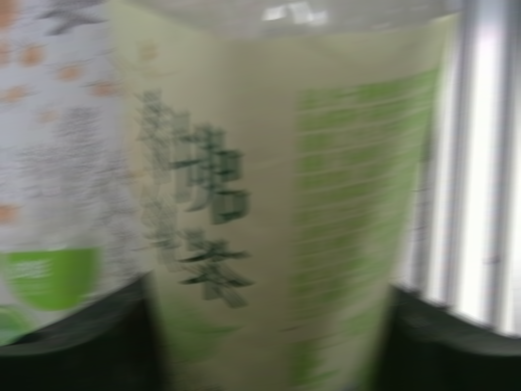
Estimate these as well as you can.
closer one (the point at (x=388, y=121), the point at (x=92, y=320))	the point at (x=388, y=121)
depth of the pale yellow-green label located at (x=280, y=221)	6.2 centimetres
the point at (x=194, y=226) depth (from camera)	6.8 centimetres
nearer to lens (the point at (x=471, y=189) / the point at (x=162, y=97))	the point at (x=162, y=97)
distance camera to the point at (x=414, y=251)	27.9 centimetres
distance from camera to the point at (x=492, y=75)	28.0 centimetres
